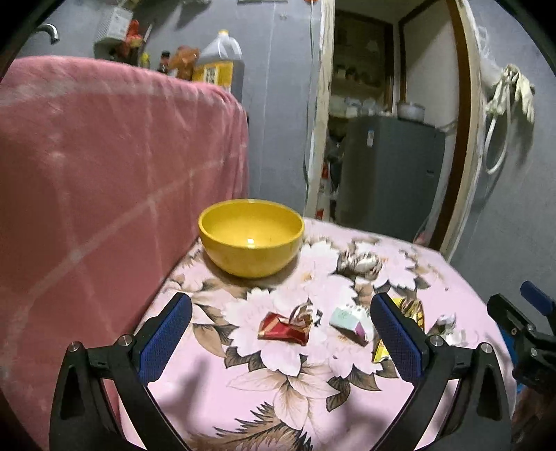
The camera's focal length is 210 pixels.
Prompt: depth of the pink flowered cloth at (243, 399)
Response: 124 mm

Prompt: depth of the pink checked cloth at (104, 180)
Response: 110 mm

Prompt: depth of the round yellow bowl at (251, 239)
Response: 329 mm

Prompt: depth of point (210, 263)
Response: 272 mm

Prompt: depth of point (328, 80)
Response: 534 mm

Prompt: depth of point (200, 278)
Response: 241 mm

